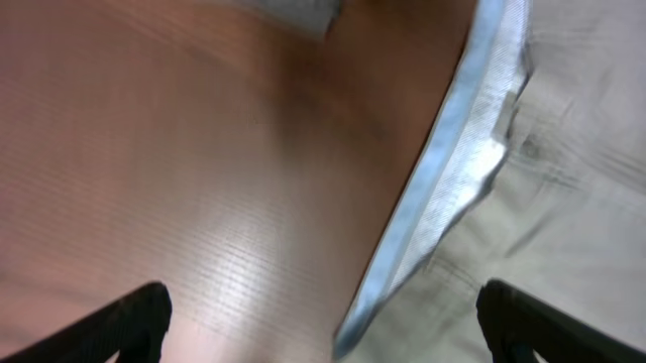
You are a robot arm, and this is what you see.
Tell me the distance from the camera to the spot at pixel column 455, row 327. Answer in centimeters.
25.7 cm.
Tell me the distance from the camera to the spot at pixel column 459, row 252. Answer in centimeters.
25.1 cm.
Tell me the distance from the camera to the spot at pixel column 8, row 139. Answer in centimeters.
21.8 cm.
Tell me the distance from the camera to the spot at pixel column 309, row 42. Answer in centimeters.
22.7 cm.
